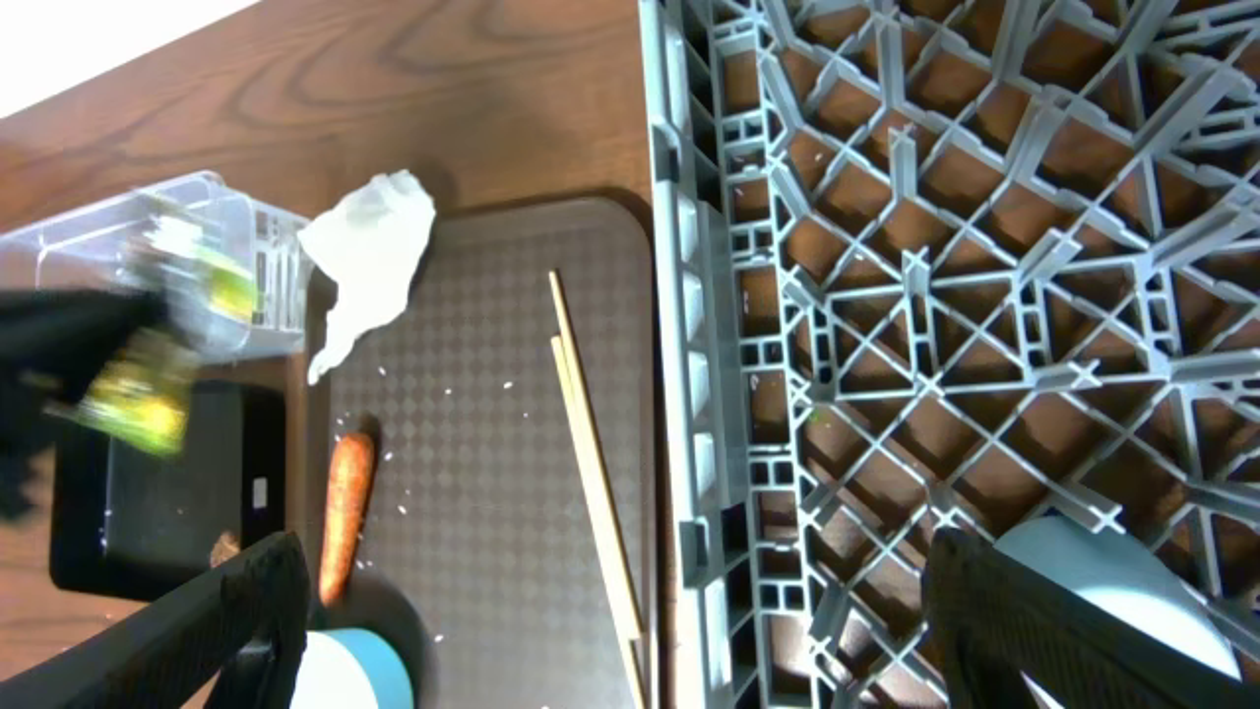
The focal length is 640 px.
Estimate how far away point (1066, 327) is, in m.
0.31
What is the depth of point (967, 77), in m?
0.34
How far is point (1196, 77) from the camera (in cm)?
24.2
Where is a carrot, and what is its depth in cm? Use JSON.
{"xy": [357, 451], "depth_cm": 47.6}
